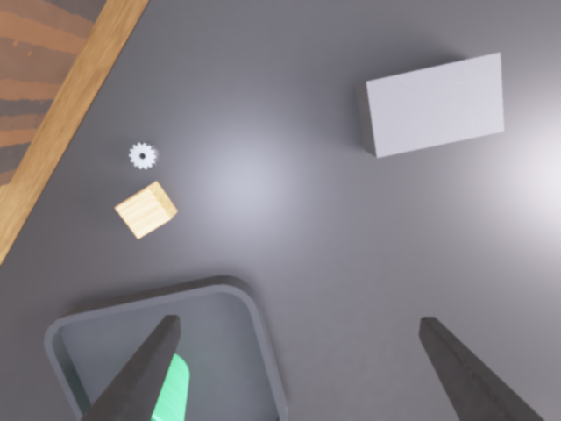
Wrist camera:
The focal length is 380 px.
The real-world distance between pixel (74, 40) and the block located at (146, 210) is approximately 747 millimeters.
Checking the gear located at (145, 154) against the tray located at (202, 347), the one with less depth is the gear.
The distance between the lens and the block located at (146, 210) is 303 millimeters.
